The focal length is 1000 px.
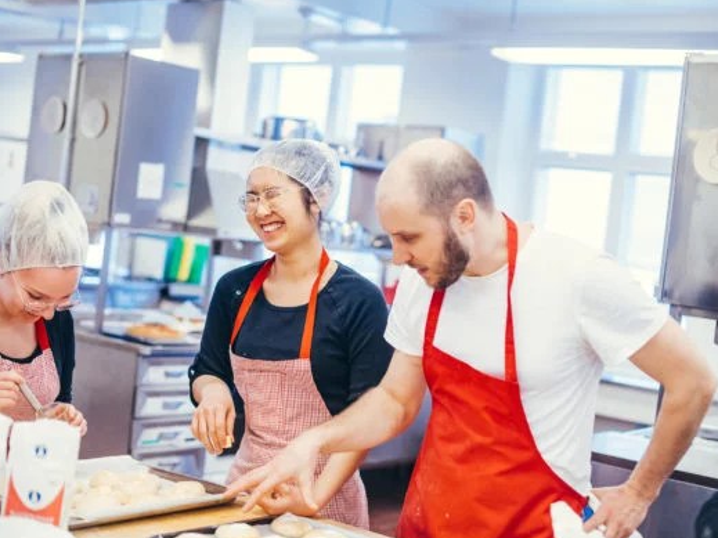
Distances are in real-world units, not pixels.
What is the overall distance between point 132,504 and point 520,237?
980mm

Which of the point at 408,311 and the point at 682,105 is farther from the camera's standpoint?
the point at 682,105

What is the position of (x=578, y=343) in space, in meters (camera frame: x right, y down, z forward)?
(0.46, 0.15, 2.07)

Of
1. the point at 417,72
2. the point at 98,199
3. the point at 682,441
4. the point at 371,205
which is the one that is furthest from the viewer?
the point at 417,72

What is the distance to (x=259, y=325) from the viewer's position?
254cm

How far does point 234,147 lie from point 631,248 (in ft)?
12.0

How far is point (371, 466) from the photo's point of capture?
633cm

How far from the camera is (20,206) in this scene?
7.75 feet

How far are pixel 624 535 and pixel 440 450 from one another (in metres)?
0.43

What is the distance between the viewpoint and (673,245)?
372cm

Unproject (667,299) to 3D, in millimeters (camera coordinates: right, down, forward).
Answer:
(1151, 114, 3724)

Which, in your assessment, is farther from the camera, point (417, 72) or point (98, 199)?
point (417, 72)

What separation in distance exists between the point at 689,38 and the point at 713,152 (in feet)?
5.47

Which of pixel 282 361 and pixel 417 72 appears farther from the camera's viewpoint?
pixel 417 72

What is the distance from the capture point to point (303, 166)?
260 cm

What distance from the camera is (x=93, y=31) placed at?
963cm

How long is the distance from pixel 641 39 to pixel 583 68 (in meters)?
3.60

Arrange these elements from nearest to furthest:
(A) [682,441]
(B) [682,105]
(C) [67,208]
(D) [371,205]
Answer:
(A) [682,441]
(C) [67,208]
(B) [682,105]
(D) [371,205]

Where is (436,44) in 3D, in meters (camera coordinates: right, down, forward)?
(0.51, -1.48, 6.60)

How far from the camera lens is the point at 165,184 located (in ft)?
17.5

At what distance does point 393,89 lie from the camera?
956 cm

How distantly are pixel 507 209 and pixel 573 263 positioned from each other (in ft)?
21.5

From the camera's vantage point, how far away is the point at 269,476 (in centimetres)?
200
